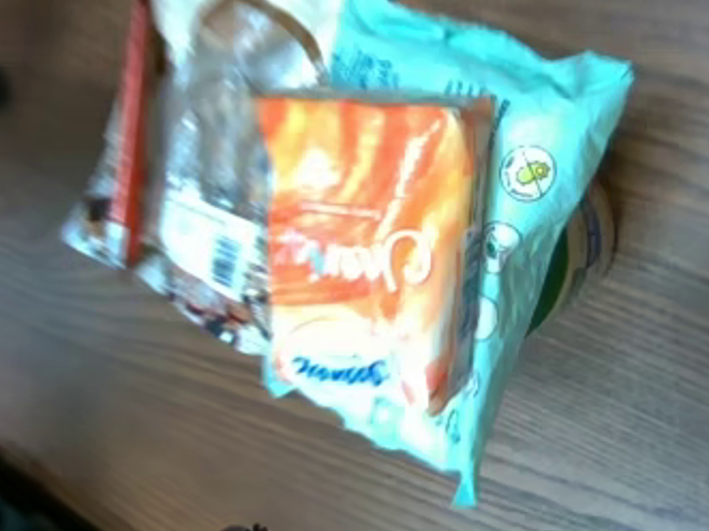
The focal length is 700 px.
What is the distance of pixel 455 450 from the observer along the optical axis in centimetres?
18.4

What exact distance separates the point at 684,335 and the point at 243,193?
0.197m

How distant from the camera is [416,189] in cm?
15.0

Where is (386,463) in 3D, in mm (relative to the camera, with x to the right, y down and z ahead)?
(16, 96, 331)

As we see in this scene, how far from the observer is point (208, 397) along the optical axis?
397 millimetres

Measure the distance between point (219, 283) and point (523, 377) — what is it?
0.149 m

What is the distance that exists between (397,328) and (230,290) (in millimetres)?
187

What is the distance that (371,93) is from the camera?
16.8 centimetres

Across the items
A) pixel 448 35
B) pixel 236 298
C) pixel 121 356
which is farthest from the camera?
pixel 121 356

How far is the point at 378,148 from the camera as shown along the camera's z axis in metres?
0.152

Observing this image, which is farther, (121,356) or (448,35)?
(121,356)

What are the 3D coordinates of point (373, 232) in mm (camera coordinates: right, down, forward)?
(5, -7, 155)

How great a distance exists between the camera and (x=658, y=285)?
248 mm

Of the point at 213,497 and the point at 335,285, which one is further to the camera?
the point at 213,497

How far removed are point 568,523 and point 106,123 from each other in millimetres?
324

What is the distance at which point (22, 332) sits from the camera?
1.624 feet

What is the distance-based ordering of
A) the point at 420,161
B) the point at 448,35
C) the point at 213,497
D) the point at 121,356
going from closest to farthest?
the point at 420,161 → the point at 448,35 → the point at 213,497 → the point at 121,356

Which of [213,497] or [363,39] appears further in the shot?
[213,497]

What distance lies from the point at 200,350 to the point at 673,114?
0.270 metres

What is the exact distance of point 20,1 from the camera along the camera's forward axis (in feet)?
1.427

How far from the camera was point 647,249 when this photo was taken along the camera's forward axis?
248 millimetres

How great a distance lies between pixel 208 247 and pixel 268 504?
0.495 ft

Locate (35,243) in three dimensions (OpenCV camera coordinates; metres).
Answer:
(-0.207, -0.014, 0.466)
